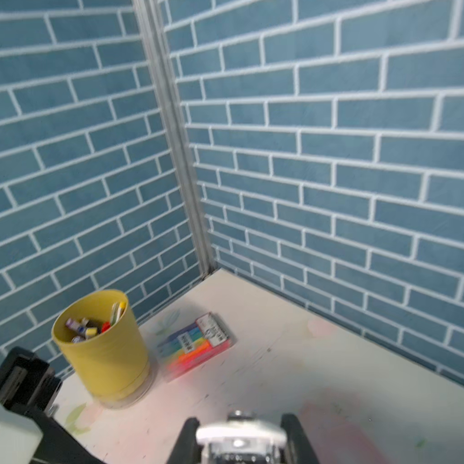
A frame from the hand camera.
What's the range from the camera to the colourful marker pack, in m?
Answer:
Estimated at 0.619 metres.
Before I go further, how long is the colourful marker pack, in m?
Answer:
0.137 metres end to end.
